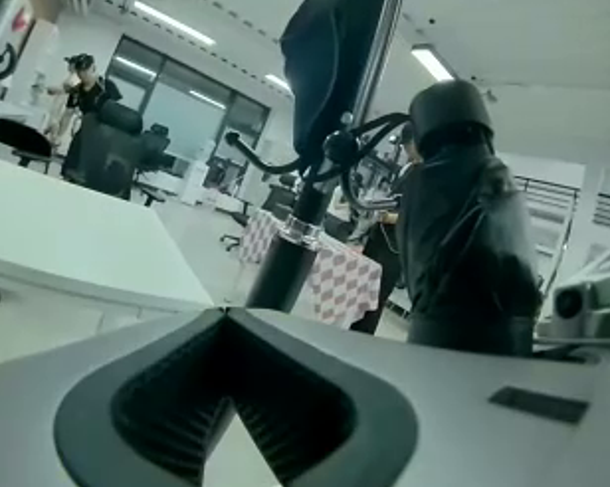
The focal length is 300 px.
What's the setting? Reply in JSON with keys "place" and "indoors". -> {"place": "office or lab", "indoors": true}
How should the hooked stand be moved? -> Hold it by its central pole and keep it upright so that nothing hanging on it slips off.
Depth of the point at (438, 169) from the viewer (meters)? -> 0.134 metres
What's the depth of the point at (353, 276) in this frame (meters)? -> 1.907 metres
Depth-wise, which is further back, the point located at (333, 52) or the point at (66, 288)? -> the point at (66, 288)
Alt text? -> A tilted view past a gripper shows dark items around a pole with curved hooks, with people in the background.
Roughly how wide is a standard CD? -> A standard CD is about 12 centimetres across.
